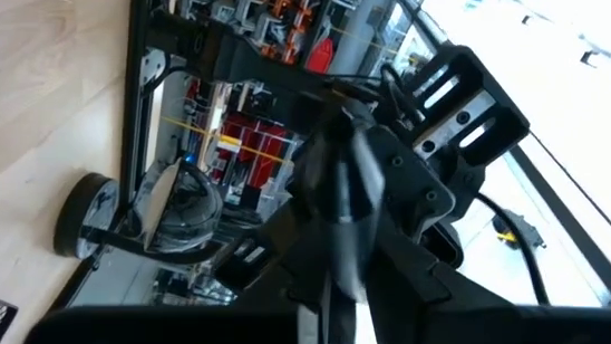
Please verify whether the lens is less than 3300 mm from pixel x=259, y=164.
no

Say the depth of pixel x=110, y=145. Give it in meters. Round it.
Somewhere near 0.57 m.

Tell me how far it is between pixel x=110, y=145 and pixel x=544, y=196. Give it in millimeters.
They're about 1702 mm apart.

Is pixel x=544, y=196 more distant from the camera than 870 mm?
yes

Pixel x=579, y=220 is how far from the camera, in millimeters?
It's about 1407 mm away.

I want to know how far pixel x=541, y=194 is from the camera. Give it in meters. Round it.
I'd say 1.60 m.

